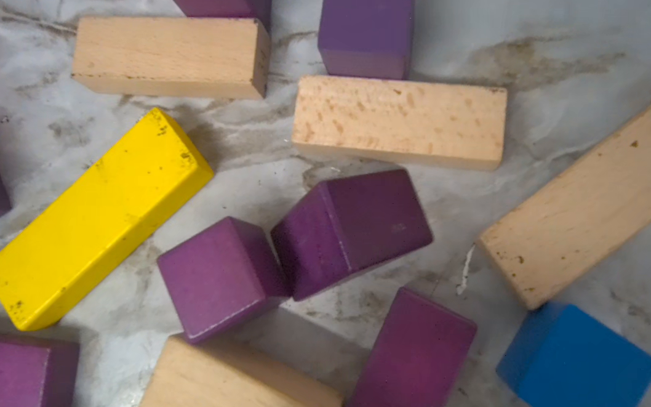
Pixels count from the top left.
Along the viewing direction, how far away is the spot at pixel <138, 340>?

The image puts the spot at pixel <138, 340> at a depth of 16.9 centimeters.

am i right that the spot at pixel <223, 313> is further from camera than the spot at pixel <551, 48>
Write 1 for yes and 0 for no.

0

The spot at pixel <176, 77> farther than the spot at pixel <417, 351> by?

How much farther the spot at pixel <176, 77> is than the spot at pixel <417, 351> from the camera: 3.6 centimeters.

